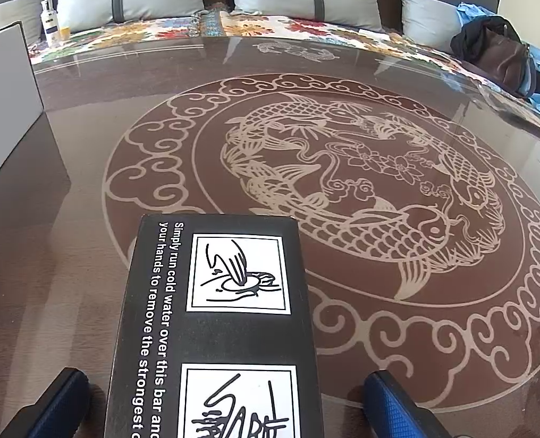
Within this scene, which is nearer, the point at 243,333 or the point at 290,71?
the point at 243,333

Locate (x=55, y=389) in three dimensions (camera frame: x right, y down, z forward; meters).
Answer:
(-0.065, 0.050, 0.074)

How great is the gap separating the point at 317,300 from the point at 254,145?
12.0 cm

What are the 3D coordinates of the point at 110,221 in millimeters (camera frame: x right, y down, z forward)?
(-82, -1, 156)

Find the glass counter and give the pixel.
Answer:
[417,434]

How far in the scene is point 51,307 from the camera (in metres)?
0.117

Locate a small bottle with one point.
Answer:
[51, 21]

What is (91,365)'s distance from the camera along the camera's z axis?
0.335 ft

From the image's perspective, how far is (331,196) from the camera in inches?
7.36

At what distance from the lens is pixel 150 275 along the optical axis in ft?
0.314

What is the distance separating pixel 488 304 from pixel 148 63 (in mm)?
400

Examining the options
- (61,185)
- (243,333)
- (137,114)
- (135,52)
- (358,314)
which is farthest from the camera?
(135,52)

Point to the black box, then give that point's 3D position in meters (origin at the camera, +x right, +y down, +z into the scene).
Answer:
(216,374), at (-0.013, 0.040, 0.076)

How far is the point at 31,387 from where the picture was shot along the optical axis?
90 mm

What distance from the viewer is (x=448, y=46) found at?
1.072m

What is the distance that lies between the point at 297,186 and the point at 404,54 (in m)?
0.927

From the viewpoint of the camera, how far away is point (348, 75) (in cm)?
36.2

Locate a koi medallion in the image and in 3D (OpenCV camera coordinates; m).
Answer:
(317, 209), at (0.025, -0.005, 0.177)

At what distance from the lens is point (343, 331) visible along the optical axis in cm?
12.6

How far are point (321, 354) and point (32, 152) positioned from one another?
0.807 ft
